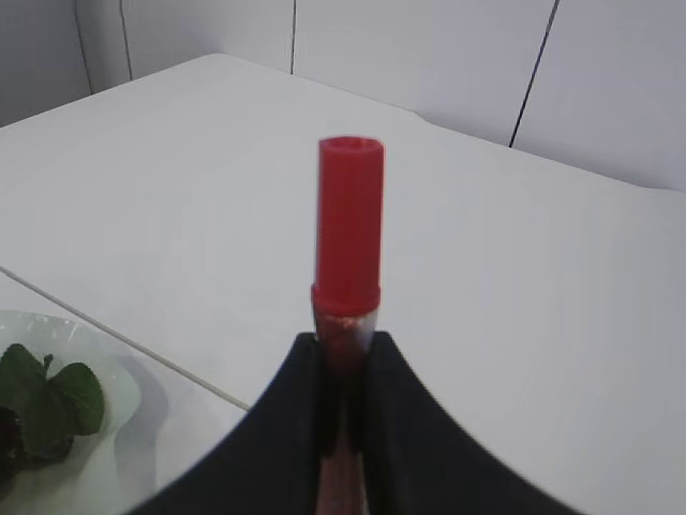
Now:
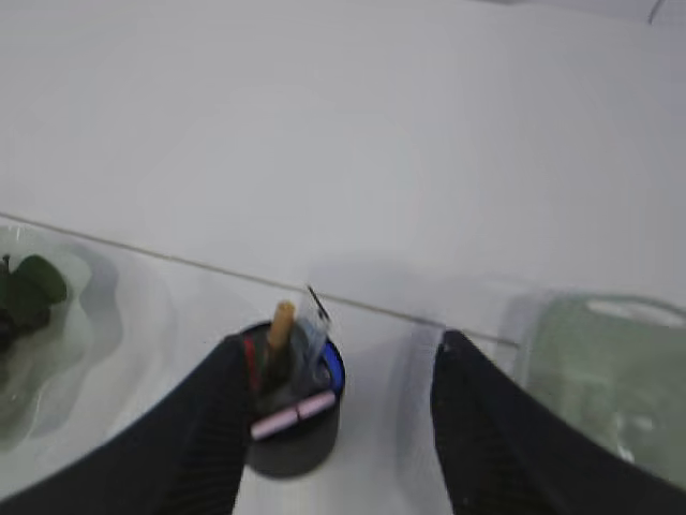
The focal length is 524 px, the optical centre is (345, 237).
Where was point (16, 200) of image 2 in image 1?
[85, 294]
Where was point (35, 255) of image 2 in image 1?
[82, 364]
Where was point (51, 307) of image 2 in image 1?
[77, 438]
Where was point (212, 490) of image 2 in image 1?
on the gripper
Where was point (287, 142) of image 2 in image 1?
[399, 290]
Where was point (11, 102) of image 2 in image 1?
[116, 196]
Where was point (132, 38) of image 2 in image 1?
[253, 160]
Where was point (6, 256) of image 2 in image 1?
[49, 357]
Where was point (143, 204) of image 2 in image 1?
[221, 328]
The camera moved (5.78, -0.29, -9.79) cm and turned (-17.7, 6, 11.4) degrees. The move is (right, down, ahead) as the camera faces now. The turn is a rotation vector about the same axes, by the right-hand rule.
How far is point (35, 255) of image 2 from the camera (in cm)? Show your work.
In image 1: (82, 364)
Lens distortion: small
Corrected for the turn = (82, 364) rotated by (17.7, -6, -11.4) degrees = (38, 259)
Disparity in y = 259 − 255 = 4 px, too small to triangulate
Depth by eye ≈ 44.1 cm
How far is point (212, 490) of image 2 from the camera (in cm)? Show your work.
In image 1: it moves with the camera, so can't triangulate
Depth by eye ≈ 8.8 cm
